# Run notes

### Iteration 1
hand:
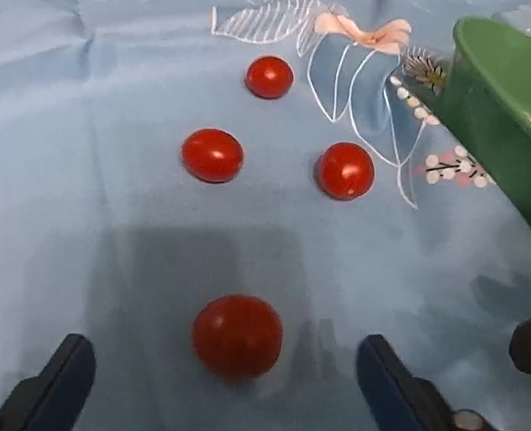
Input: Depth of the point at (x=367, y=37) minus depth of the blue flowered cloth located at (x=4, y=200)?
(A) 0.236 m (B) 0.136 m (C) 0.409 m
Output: (B) 0.136 m
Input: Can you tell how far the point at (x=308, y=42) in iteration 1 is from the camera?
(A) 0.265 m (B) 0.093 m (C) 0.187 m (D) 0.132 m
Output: (A) 0.265 m
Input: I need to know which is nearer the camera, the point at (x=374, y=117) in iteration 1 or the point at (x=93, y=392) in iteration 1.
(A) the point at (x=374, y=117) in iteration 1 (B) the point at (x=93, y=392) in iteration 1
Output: (B) the point at (x=93, y=392) in iteration 1

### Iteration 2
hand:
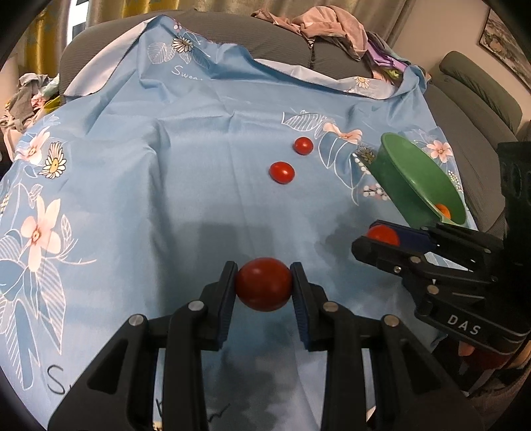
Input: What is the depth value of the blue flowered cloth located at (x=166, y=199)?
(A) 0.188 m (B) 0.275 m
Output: (A) 0.188 m
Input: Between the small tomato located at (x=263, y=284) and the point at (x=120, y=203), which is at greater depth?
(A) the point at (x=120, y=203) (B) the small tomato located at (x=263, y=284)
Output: (A) the point at (x=120, y=203)
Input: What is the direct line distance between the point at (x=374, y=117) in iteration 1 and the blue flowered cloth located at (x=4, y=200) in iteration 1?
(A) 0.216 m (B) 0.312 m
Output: (A) 0.216 m
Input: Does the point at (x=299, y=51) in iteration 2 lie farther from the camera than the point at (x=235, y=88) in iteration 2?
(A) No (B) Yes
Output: (B) Yes
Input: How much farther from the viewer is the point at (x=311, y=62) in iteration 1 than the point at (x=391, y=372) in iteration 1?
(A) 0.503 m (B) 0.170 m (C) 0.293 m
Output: (B) 0.170 m
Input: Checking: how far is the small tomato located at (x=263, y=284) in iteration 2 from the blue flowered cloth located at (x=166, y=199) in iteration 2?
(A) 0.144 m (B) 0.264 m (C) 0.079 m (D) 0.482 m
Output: (A) 0.144 m
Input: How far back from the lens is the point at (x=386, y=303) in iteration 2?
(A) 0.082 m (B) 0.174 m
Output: (B) 0.174 m
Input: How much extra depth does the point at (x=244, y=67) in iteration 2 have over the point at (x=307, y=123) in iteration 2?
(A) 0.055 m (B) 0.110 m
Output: (B) 0.110 m
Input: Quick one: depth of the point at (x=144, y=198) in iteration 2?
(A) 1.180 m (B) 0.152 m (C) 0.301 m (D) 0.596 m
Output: (B) 0.152 m
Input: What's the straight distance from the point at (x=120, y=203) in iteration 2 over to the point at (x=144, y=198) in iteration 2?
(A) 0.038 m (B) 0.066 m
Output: (A) 0.038 m
